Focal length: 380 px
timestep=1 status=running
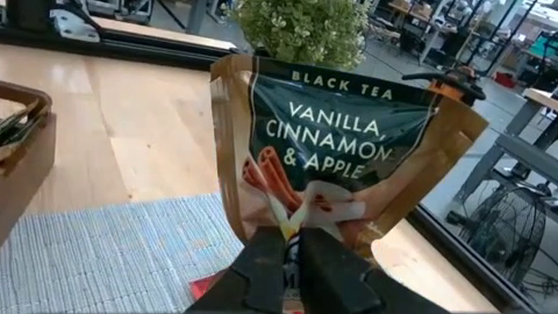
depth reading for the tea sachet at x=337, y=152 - 4 in
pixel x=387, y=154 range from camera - 4 in
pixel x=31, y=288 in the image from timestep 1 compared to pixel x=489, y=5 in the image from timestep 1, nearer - pixel x=31, y=288 in the image from timestep 1
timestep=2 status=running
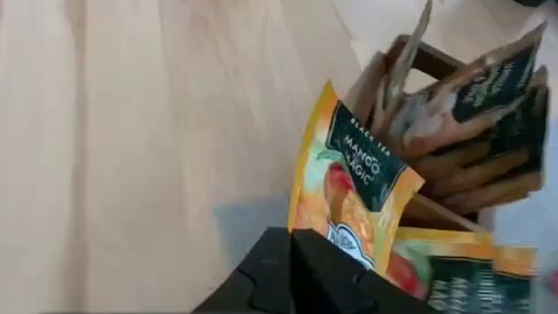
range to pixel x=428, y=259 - 6 in
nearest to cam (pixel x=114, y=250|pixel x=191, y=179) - pixel x=114, y=250
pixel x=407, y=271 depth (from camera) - 6 in
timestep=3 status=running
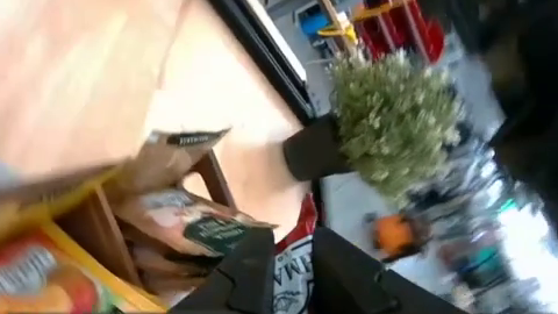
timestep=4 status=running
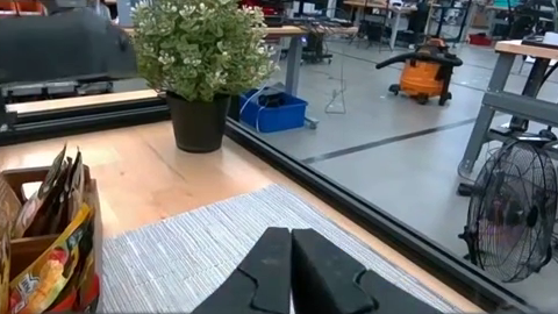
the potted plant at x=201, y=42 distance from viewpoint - 17 in
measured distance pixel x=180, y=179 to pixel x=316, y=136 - 100 in
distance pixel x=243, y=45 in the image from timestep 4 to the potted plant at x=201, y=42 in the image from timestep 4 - 2 in
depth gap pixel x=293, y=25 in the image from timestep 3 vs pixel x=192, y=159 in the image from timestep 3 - 116 in
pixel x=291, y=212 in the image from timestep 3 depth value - 19 in
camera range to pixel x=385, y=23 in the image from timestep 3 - 168 in
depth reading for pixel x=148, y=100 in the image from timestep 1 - 18 in
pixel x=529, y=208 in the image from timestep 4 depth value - 59 in
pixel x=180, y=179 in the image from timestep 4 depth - 17 in
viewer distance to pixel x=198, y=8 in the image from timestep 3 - 17 in
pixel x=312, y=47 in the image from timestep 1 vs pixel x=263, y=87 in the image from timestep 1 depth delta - 14 in
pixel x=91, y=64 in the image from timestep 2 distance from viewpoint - 8 in
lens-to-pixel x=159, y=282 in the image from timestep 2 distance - 6 in
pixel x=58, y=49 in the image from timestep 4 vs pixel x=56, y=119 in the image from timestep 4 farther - pixel x=56, y=119 in the image from timestep 4
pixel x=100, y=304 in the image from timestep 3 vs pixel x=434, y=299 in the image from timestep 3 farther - pixel x=100, y=304 in the image from timestep 3
